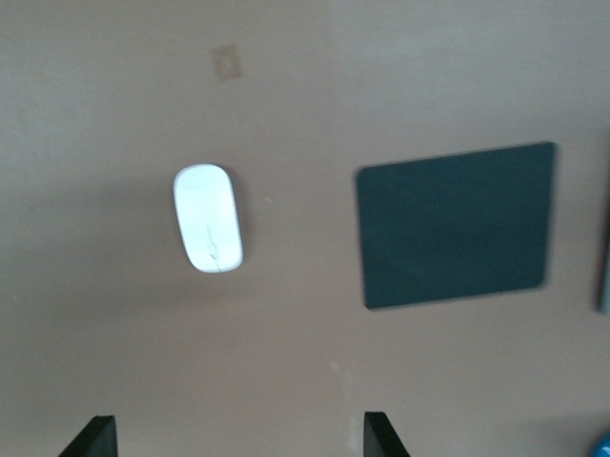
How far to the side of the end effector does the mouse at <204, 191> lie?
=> left 5.6 centimeters
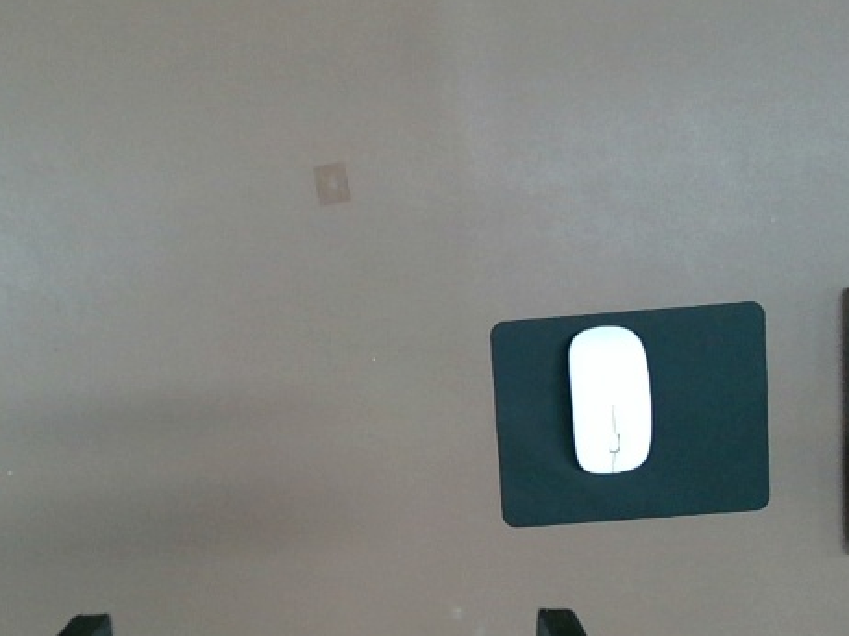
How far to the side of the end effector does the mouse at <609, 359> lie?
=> right 18.5 centimeters
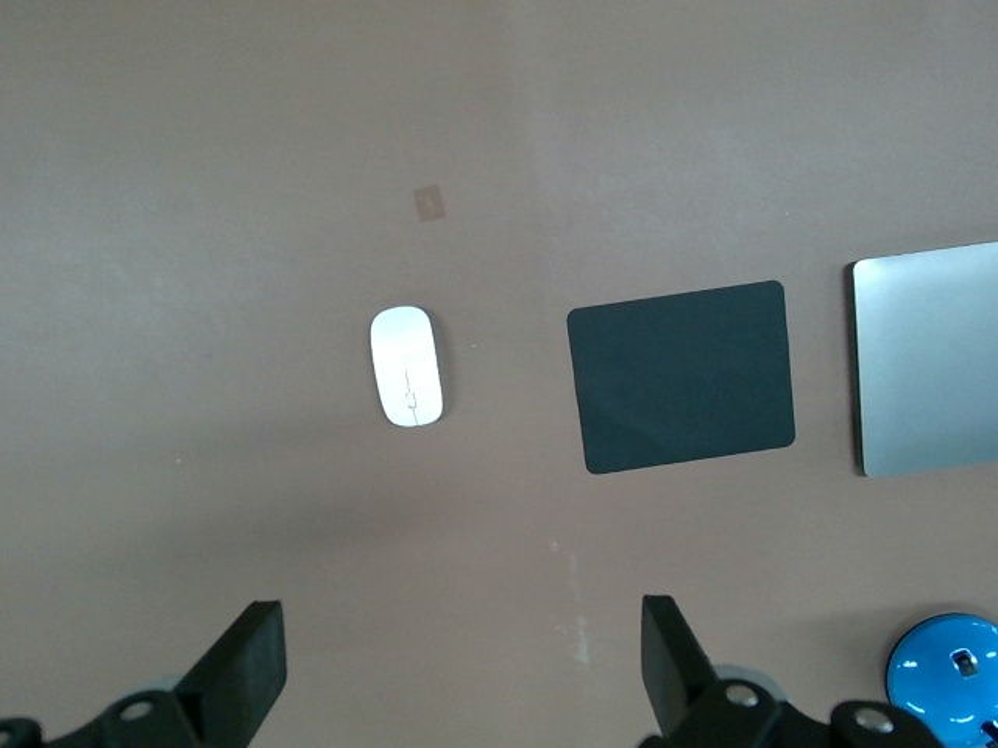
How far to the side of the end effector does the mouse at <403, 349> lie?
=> left 8.4 centimeters
